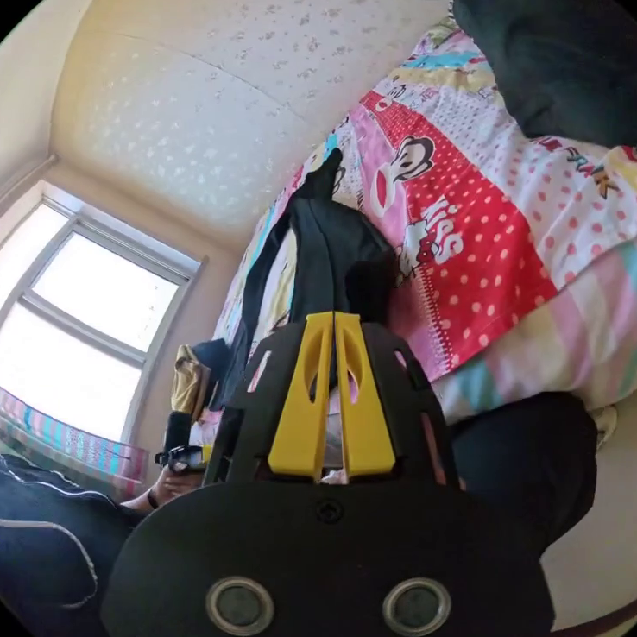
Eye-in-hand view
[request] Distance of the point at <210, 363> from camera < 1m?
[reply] Yes
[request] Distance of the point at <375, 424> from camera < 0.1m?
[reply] Yes
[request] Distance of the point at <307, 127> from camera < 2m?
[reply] Yes
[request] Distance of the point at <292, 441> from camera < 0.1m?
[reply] Yes
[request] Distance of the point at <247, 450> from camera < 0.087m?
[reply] Yes
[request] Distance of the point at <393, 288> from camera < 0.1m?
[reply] No
